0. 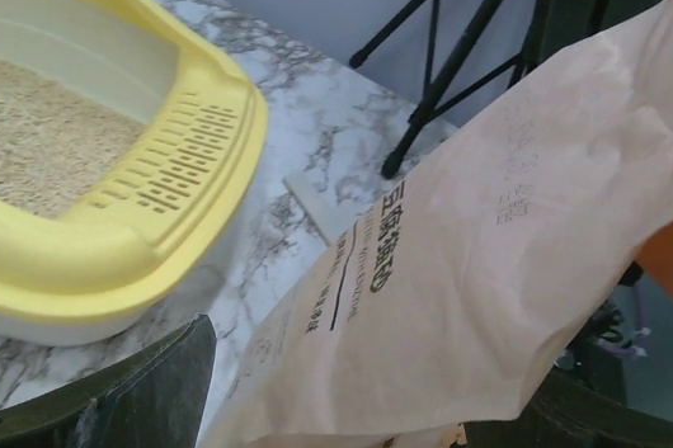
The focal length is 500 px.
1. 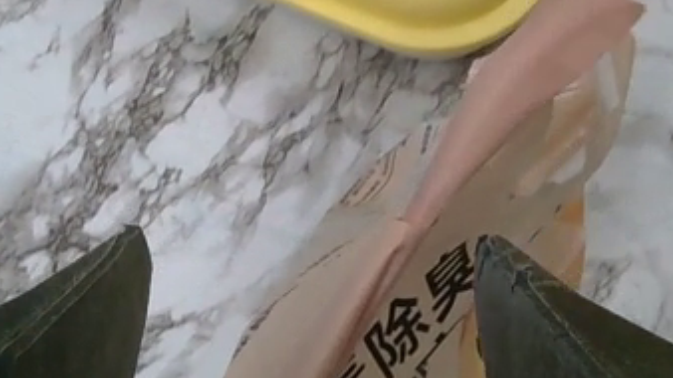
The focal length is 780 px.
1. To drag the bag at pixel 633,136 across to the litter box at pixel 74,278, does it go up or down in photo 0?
Down.
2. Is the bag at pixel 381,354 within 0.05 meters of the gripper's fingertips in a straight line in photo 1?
No.
